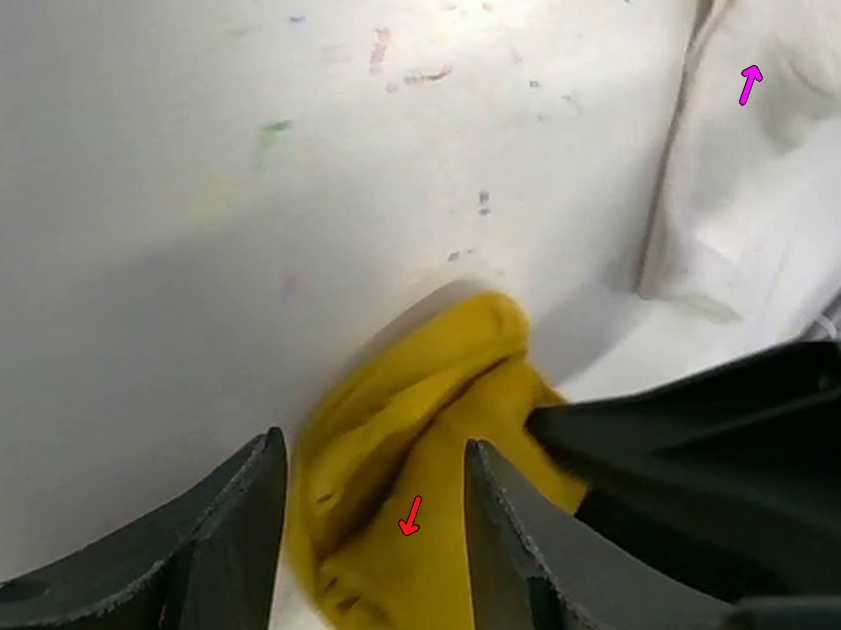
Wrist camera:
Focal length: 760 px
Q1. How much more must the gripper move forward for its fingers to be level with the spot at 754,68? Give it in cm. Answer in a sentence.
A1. To be level with the spot at 754,68, the gripper must still advance 17.2cm.

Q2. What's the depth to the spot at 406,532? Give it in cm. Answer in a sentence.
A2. The distance between the lens and the spot at 406,532 is 16.9cm.

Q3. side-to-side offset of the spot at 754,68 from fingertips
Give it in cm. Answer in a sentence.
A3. Lining my fingers up with the spot at 754,68 takes a sideways move of 13.0cm to the right.

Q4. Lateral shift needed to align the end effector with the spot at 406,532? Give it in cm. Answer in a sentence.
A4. Relative to the jaws, the side-to-side position of the spot at 406,532 is 0.7cm to the right.

